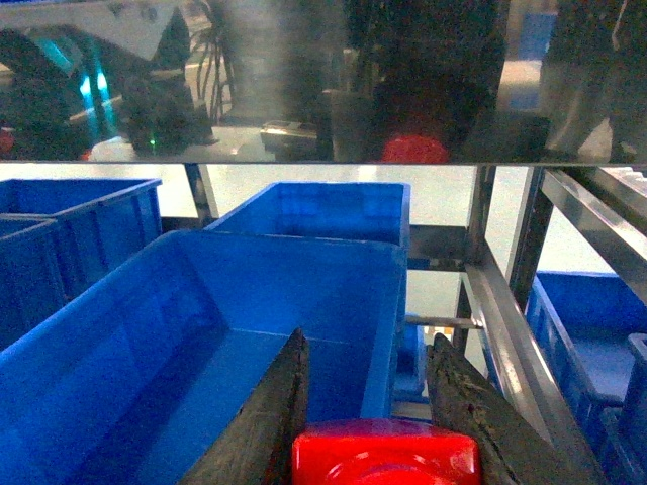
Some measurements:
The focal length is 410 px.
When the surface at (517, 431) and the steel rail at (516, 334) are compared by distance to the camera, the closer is the surface at (517, 431).
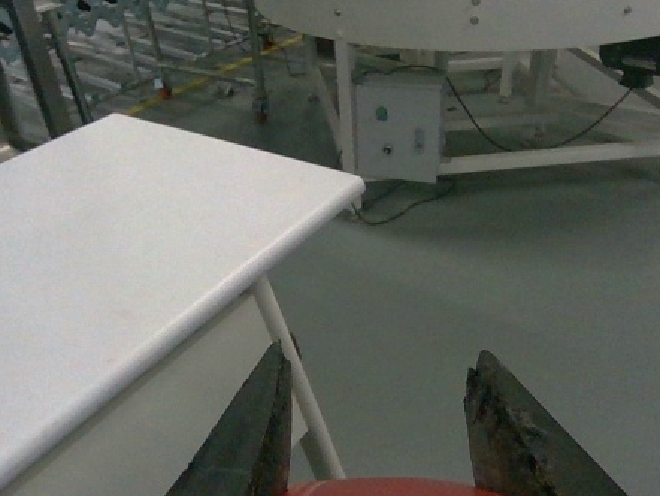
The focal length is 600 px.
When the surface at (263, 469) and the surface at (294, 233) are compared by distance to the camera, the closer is the surface at (263, 469).
